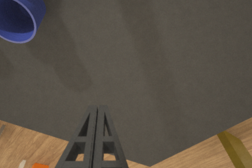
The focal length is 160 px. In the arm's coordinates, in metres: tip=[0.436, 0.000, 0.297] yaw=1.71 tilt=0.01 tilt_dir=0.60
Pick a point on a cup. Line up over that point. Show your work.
Cup: pixel (14, 15)
Spot straight below the gripper: (107, 6)
Offset right in the picture ≈ -0.158 m
Offset up in the picture ≈ -0.009 m
Picture right, in the arm's axes = (cos(yaw), sin(yaw)) = (cos(1.71), sin(1.71)) = (-0.139, 0.990)
Picture up, in the arm's axes = (-sin(yaw), cos(yaw)) = (-0.990, -0.139)
Move = offset right × picture right + offset up × picture up = -0.158 × (-0.139, 0.990) + (-0.009) × (-0.990, -0.139) = (0.031, -0.155) m
Goal = tip + move = (0.436, 0.000) + (0.031, -0.155) = (0.467, -0.155) m
Length of the move = √(0.031² + (-0.155)²) = 0.158 m
Already lined up (within 0.02 m)? 0.158 ≥ 0.02, so no
